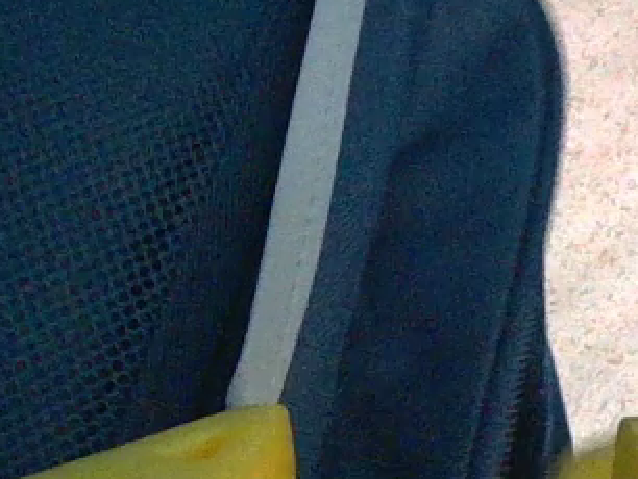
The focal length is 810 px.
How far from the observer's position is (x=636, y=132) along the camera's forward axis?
392mm

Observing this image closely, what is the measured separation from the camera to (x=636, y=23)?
1.323 feet

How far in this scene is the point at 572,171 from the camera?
36.6cm

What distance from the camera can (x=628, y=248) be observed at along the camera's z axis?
0.379 meters

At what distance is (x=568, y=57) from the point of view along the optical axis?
0.372 meters

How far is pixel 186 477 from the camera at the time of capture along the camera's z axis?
0.256 ft

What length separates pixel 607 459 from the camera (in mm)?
153

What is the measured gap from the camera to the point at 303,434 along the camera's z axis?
0.190m
